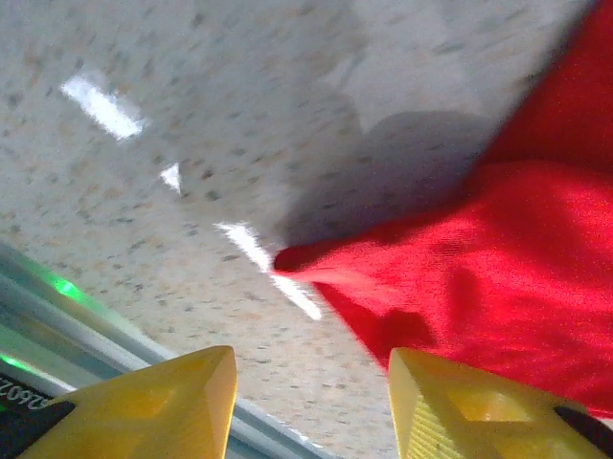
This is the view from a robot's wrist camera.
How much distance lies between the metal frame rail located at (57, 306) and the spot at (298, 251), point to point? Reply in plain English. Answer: roughly 9.3 cm
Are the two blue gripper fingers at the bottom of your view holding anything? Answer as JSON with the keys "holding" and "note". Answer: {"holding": false, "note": "The gripper fingers are yellow, not blue, and there is nothing gripped between them."}
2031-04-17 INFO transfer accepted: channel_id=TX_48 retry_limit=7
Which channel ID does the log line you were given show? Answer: The channel ID in the log line is TX_48.
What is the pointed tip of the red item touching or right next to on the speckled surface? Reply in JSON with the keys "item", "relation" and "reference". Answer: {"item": "tip of the red item", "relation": "at or right next to", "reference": "a thin white strip on the speckled surface"}
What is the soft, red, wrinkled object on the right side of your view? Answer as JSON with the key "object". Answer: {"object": "a piece of red cloth"}
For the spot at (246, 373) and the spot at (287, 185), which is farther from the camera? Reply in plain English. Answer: The spot at (246, 373) is further.
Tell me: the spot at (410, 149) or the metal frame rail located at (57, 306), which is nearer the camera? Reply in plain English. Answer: The spot at (410, 149), by the look of it.
